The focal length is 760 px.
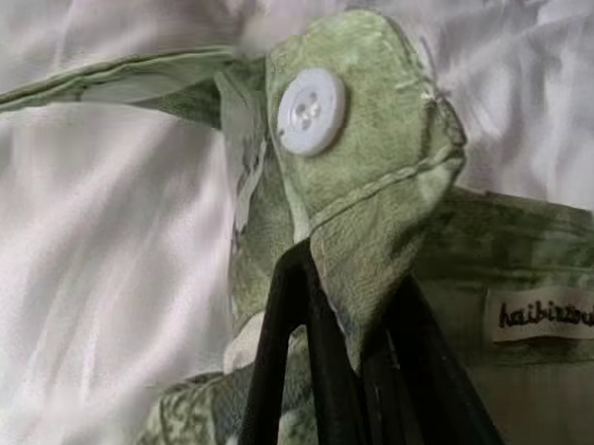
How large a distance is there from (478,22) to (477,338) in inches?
5.97

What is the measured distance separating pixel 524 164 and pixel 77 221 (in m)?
0.16

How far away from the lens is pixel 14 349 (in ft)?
0.70

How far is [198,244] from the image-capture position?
0.24 meters

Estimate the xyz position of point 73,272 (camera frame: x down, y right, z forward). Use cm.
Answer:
(1.5, -6.8, 22.8)

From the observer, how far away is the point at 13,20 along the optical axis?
0.28m

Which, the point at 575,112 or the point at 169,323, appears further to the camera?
the point at 575,112

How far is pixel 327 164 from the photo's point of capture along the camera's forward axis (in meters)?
0.13

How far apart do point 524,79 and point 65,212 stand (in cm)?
18.0

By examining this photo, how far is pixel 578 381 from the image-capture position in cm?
22.0

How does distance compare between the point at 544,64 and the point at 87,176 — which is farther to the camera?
the point at 544,64

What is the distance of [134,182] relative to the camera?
247 mm

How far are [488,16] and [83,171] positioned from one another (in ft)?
0.59

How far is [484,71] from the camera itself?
0.30 m

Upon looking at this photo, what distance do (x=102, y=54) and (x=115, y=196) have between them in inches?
2.62

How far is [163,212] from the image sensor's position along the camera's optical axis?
24.2 centimetres

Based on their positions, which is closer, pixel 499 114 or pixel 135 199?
pixel 135 199

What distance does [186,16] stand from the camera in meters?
0.30

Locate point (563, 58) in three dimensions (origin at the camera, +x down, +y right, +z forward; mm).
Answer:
(-64, 105, 309)

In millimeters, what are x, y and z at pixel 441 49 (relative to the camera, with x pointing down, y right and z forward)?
(-68, 57, 310)

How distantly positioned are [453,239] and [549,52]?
117 millimetres
